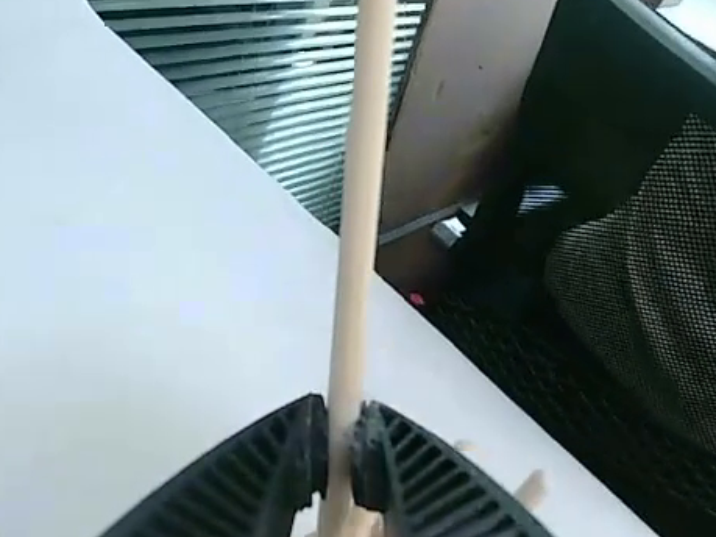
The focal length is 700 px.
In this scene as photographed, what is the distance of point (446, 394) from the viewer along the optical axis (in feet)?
1.36

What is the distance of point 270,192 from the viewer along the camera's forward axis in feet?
1.63

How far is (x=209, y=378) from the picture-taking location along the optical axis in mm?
366

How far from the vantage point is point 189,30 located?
2.771 feet

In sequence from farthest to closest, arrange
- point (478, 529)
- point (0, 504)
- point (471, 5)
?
point (471, 5) > point (0, 504) > point (478, 529)

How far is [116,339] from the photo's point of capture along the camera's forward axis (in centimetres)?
36.3

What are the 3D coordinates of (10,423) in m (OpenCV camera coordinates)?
(-0.154, 0.069, 0.312)

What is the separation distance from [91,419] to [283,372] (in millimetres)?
102

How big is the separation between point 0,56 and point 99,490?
1.110 ft

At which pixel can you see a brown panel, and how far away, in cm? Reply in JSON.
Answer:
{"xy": [479, 53], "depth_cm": 111.1}

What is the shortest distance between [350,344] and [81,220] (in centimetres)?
32.6

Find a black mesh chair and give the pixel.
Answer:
(698, 239)

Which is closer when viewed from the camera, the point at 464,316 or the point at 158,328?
the point at 158,328

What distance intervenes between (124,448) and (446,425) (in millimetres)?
175

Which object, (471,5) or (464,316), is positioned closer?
(464,316)

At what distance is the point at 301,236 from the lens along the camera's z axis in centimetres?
47.3

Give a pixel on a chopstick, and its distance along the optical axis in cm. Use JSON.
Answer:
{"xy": [362, 161], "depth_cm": 13.4}

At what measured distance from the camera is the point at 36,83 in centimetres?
49.2

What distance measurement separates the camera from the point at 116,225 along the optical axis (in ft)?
1.38

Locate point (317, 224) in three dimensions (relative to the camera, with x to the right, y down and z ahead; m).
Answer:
(-0.028, -0.031, 0.489)
